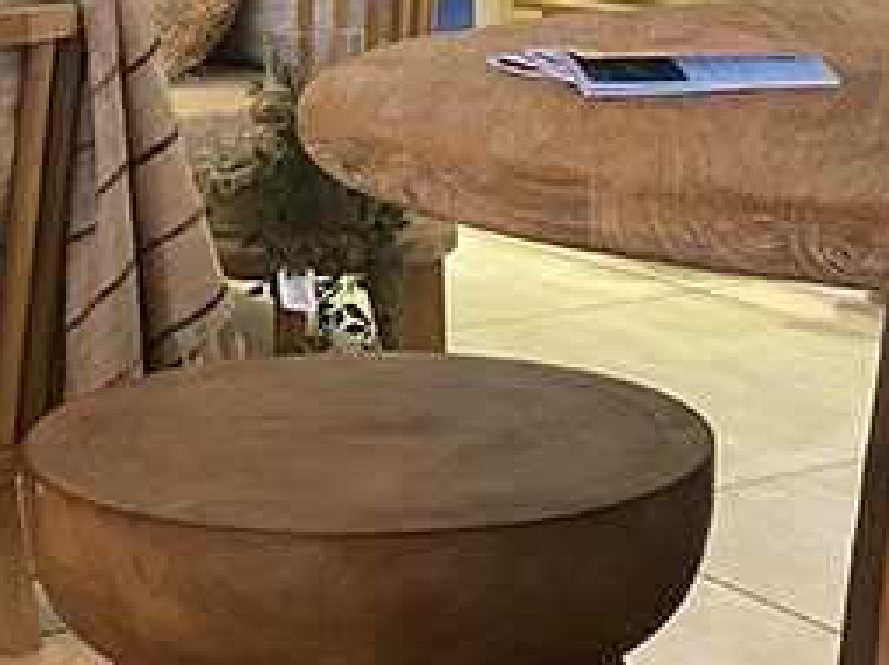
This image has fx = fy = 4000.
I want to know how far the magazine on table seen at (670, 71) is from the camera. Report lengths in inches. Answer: Around 91.8 inches.
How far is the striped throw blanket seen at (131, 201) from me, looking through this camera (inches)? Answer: Looks like 152.7 inches.
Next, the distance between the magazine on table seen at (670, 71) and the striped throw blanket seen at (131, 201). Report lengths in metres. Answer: Approximately 1.624 metres.
